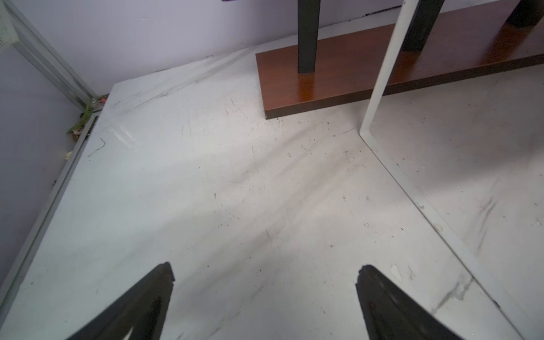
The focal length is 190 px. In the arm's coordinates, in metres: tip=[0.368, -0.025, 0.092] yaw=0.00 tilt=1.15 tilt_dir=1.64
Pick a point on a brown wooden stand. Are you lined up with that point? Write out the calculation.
Brown wooden stand: pixel (339, 74)
Going straight down, the gripper lands at: (282, 297)
Gap right in the picture ≈ 0.097 m
Gap up in the picture ≈ 0.250 m
Picture right, in the arm's axes = (cos(yaw), sin(yaw)) = (cos(0.00), sin(0.00)) = (1.000, 0.000)
Picture up, in the arm's axes = (-sin(yaw), cos(yaw)) = (0.000, 1.000)
Move = gap right · picture right + gap up · picture up = 0.097 · (1.000, 0.000) + 0.250 · (0.000, 1.000) = (0.097, 0.250) m
Target = tip + move = (0.368, -0.025) + (0.097, 0.250) = (0.465, 0.225) m
Distance to move = √(0.097² + 0.250²) = 0.268 m
Lined up (within 0.02 m)? 0.268 ≥ 0.02, so no
